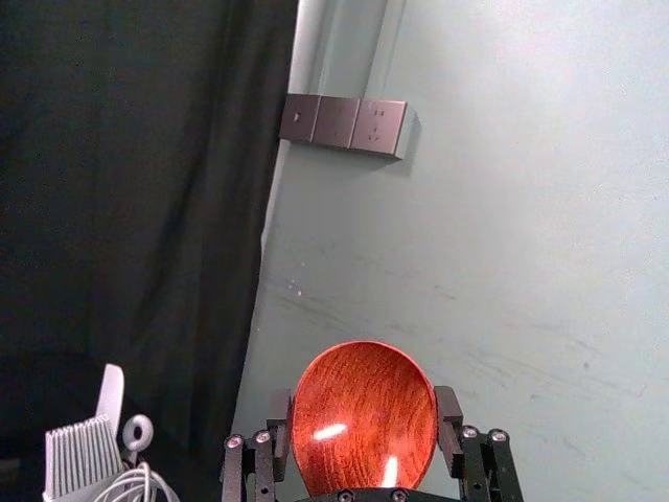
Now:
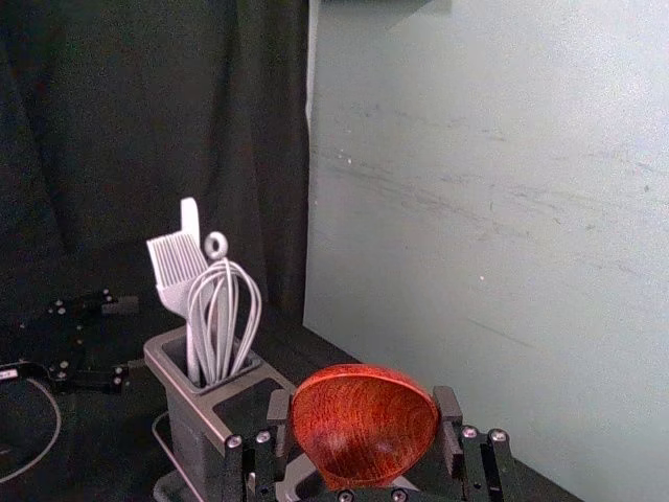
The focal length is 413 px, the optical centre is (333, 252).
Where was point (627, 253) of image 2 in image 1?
[572, 430]
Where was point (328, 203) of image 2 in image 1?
[272, 332]
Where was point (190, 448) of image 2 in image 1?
out of view
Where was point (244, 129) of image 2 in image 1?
[195, 247]
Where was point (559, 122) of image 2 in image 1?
[506, 290]
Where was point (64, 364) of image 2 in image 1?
out of view
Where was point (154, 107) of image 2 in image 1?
[103, 215]
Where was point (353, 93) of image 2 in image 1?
[312, 229]
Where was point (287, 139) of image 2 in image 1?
[239, 263]
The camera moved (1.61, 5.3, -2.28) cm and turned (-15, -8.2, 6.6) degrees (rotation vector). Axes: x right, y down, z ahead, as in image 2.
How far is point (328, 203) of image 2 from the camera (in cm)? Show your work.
Same point in image 1: (272, 332)
Lens distortion: small
Corrected for the turn = (272, 332) rotated by (15, 8.2, -6.6) degrees = (335, 226)
Shift in y = 226 - 203 = 23 px
Pixels from centre = 226 - 252 = -26 px
Depth = (focal length · move down - pixels from centre · move ahead) / shift = (413 · 5.3 - (-26) · (-2.28)) / 23 = (2188.9 - 59.28) / 23 = 2129.62 / 23 = 92.6 cm
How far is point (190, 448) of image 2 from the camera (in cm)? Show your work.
Same point in image 1: out of view, so can't triangulate
Depth ≈ 29.9 cm
